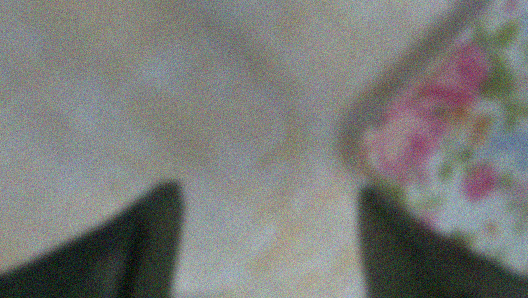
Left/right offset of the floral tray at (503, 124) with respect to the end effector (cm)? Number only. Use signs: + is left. -9.7
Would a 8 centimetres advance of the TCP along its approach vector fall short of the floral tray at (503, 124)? No
